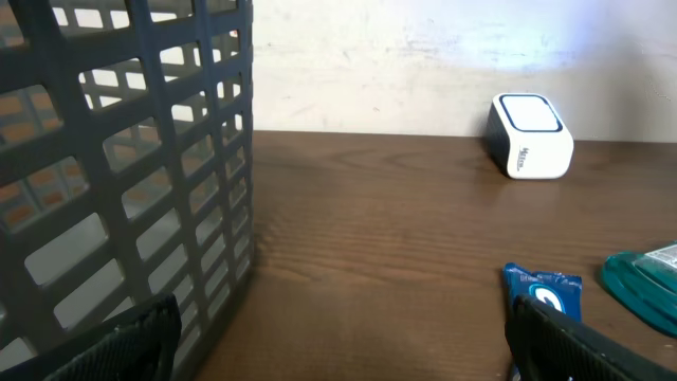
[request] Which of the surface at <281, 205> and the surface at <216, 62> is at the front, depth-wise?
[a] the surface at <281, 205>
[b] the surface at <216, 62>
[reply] b
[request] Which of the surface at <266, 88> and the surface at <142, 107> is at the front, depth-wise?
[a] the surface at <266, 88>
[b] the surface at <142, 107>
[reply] b
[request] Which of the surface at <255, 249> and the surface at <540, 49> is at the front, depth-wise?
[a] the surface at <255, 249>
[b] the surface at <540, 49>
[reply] a
